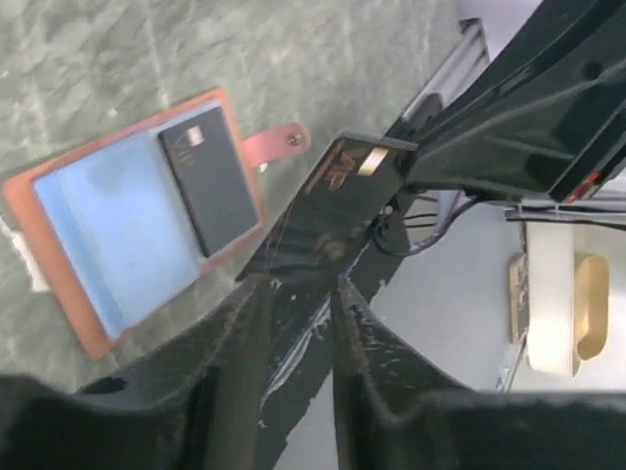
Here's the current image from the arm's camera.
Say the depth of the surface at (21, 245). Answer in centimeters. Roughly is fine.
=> It's about 26 centimeters away.
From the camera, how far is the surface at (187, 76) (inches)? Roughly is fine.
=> 13 inches, roughly.
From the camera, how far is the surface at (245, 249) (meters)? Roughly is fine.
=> I'd say 0.39 meters.
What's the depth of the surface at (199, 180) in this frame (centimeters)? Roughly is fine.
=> About 34 centimeters from the camera.
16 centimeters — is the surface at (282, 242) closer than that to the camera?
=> nope
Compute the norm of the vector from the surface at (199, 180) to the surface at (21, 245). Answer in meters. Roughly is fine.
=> About 0.11 meters.
